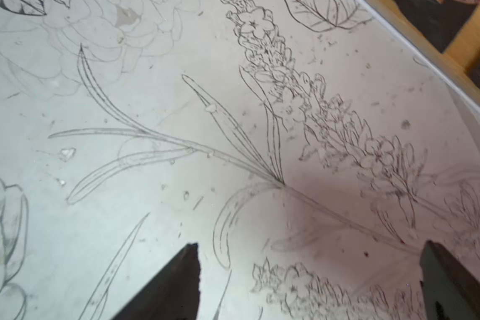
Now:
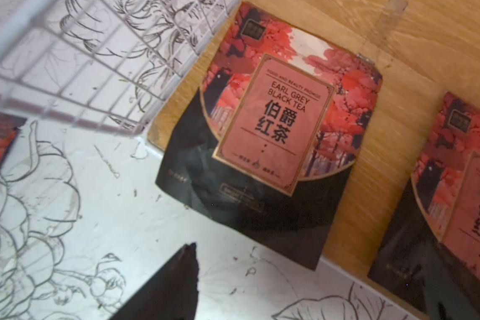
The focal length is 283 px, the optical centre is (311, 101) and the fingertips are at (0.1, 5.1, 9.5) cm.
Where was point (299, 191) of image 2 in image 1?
out of view
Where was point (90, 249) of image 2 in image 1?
out of view
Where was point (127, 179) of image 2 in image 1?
out of view
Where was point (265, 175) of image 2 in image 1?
out of view
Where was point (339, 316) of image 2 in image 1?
[325, 6]
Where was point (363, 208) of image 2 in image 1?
out of view
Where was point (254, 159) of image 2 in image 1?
out of view
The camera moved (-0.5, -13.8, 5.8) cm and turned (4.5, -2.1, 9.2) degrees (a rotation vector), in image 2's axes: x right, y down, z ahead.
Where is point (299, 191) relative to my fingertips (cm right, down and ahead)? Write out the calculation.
Match in image 1: out of view, so can't triangulate
Estimated depth ≈ 12.4 cm
Right of the camera ≈ -0.5 cm
Down from the camera ≈ 3.7 cm
From the fingertips = (right, down, depth) − fingertips = (-0.5, 3.7, 12.4) − (0.1, 5.1, 9.5) = (-0.6, -1.4, 2.9) cm
Between the fingers? no
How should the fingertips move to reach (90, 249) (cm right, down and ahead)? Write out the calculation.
Match in image 1: out of view, so can't triangulate
Estimated depth ≈ 12.6 cm
Right of the camera ≈ -9.9 cm
Down from the camera ≈ 6.2 cm
From the fingertips = (right, down, depth) − fingertips = (-9.9, 6.2, 12.6) − (0.1, 5.1, 9.5) = (-10.0, 1.1, 3.1) cm
Between the fingers? no
